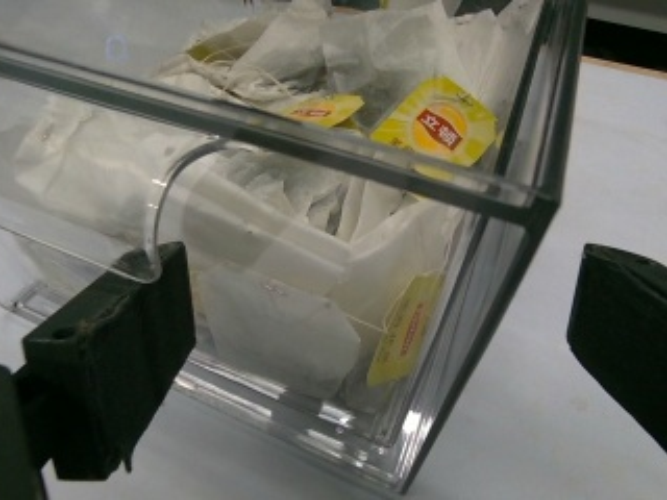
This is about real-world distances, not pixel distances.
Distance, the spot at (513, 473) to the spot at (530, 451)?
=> about 9 mm
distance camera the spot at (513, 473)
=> about 133 mm
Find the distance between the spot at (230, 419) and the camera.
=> about 143 mm
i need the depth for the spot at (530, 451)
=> about 137 mm
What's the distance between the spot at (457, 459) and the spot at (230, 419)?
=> about 71 mm
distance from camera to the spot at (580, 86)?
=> about 289 mm
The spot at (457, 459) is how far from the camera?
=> about 135 mm
